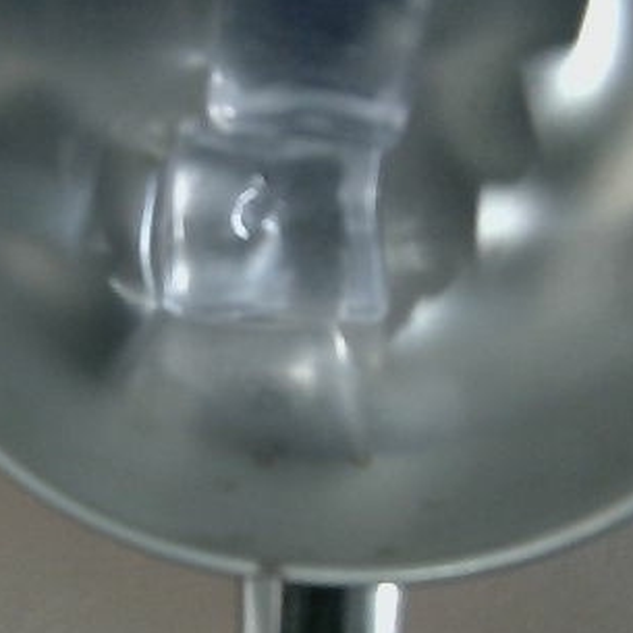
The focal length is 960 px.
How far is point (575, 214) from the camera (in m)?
0.120
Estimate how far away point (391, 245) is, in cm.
12.2
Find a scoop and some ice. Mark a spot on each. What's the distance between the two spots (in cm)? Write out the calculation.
Scoop: at (615, 189), depth ≈ 11.9 cm
Ice: at (264, 231), depth ≈ 12.0 cm
Offset in the image plane ≈ 4.4 cm
Depth offset = 12.0 - 11.9 = 0.1 cm
Total distance = √(offset in the image plane² + depth offset²) = √(4.4² + 0.1²) = 4.4 cm
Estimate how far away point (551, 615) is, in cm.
36.5
